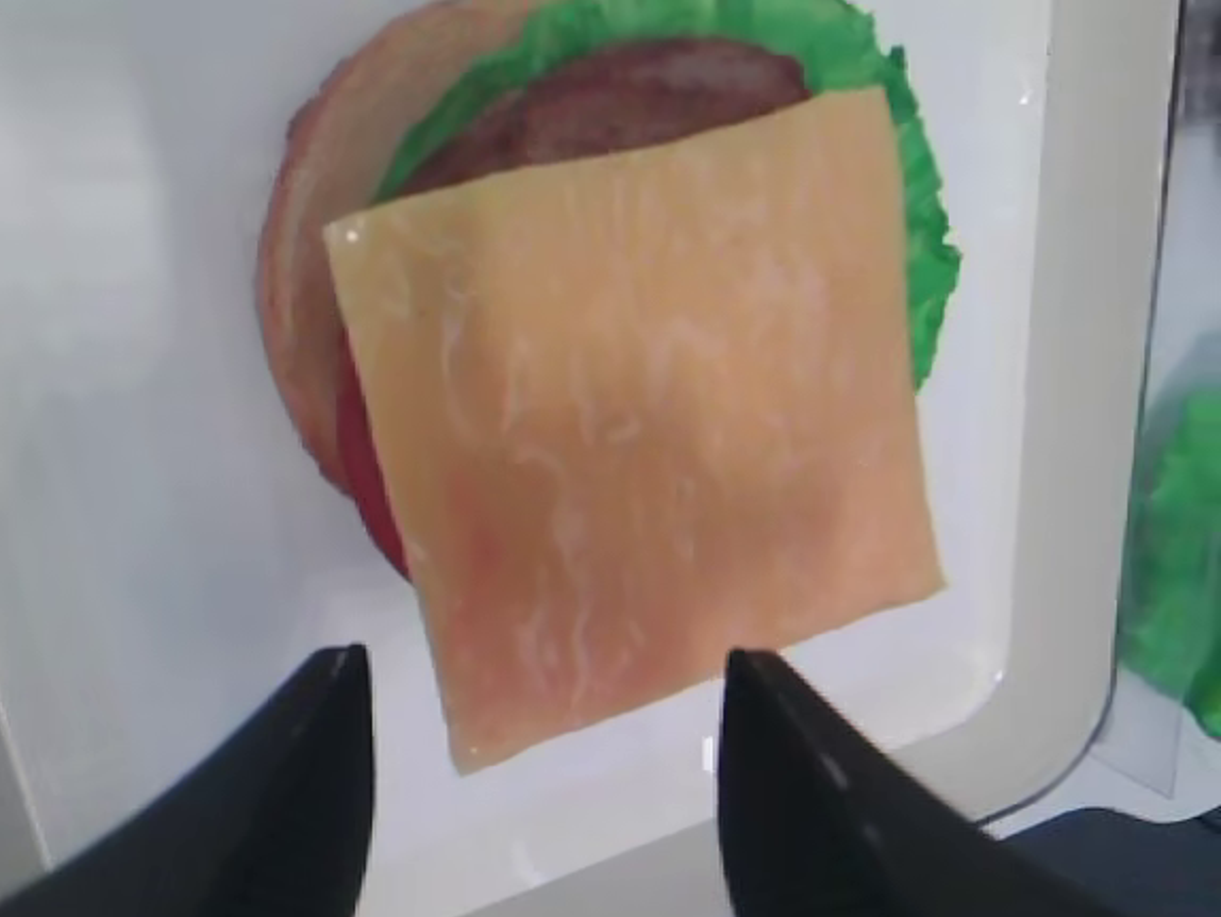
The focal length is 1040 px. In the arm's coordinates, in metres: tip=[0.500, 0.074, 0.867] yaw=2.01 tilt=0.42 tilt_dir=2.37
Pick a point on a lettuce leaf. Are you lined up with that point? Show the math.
Lettuce leaf: pixel (807, 24)
Going straight down, the gripper lands at: (460, 596)
Gap right in the picture: about 0.070 m
Gap up in the picture: about 0.084 m
Picture right, in the arm's axes = (cos(yaw), sin(yaw)) = (cos(2.01), sin(2.01)) = (-0.425, 0.905)
Picture up, in the arm's axes = (-sin(yaw), cos(yaw)) = (-0.905, -0.425)
Move = gap right * picture right + gap up * picture up = 0.070 * (-0.425, 0.905) + 0.084 * (-0.905, -0.425) = (-0.106, 0.028) m
Goal = tip + move = (0.500, 0.074) + (-0.106, 0.028) = (0.394, 0.102) m
Distance to move = sqrt((-0.106)^2 + 0.028^2) = 0.110 m
Lined up (within 0.02 m)? 0.110 >= 0.02, so no
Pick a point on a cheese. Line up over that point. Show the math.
Cheese: pixel (632, 360)
Going straight down, the gripper lands at: (460, 596)
Gap right in the picture: about 0.026 m
Gap up in the picture: about 0.033 m
Picture right, in the arm's axes = (cos(yaw), sin(yaw)) = (cos(2.01), sin(2.01)) = (-0.425, 0.905)
Picture up, in the arm's axes = (-sin(yaw), cos(yaw)) = (-0.905, -0.425)
Move = gap right * picture right + gap up * picture up = 0.026 * (-0.425, 0.905) + 0.033 * (-0.905, -0.425) = (-0.041, 0.010) m
Goal = tip + move = (0.500, 0.074) + (-0.041, 0.010) = (0.459, 0.084) m
Distance to move = sqrt((-0.041)^2 + 0.010^2) = 0.042 m
Already lined up (within 0.02 m)? 0.042 >= 0.02, so no
